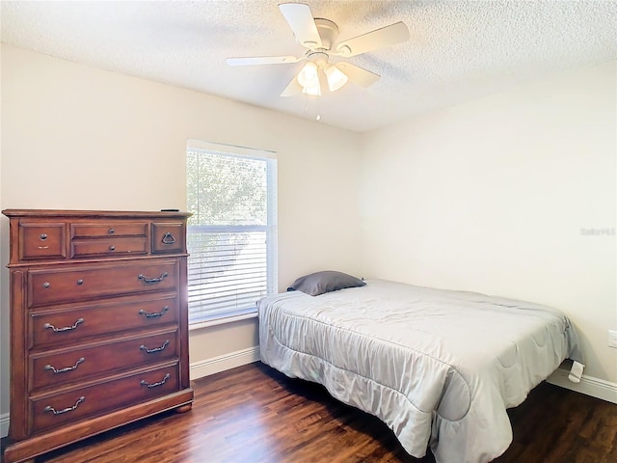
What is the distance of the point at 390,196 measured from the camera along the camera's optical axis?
3770 mm

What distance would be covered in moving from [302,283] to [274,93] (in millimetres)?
1760

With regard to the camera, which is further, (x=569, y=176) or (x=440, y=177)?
(x=440, y=177)

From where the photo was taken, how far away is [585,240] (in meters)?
2.43

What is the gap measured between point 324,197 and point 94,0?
2518 mm

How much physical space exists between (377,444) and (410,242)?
214 centimetres

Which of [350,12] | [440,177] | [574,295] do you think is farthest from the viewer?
[440,177]

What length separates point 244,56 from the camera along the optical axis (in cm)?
220

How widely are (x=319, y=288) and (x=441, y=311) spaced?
1082 mm

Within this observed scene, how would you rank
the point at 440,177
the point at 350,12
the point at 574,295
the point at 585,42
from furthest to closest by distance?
1. the point at 440,177
2. the point at 574,295
3. the point at 585,42
4. the point at 350,12

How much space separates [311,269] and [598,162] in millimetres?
2536

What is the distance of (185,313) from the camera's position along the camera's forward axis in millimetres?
2285

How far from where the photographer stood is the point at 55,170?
219 centimetres

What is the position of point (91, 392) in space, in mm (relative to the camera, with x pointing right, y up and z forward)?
(-1272, -939, 1926)

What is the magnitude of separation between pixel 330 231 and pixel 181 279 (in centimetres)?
188

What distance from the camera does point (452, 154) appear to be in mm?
3211

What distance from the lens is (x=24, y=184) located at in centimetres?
209

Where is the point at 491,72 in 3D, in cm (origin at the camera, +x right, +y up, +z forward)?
(138, 120, 248)

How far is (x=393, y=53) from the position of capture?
7.21 ft

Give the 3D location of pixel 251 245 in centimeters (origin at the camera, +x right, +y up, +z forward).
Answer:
(-55, -13, 316)

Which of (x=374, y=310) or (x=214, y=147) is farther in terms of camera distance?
(x=214, y=147)

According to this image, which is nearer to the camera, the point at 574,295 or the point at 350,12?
the point at 350,12

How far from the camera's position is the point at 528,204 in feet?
8.87
